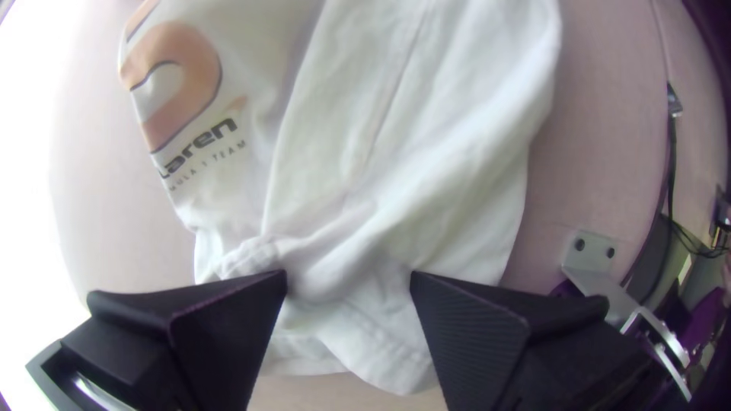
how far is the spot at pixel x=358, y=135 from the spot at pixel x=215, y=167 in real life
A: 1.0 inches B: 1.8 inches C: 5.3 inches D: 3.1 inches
D: 3.1 inches
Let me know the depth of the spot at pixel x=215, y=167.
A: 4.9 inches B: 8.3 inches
A: 4.9 inches
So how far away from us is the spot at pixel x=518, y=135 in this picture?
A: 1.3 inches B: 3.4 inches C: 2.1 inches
B: 3.4 inches
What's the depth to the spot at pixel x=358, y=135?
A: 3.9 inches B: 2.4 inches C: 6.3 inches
A: 3.9 inches
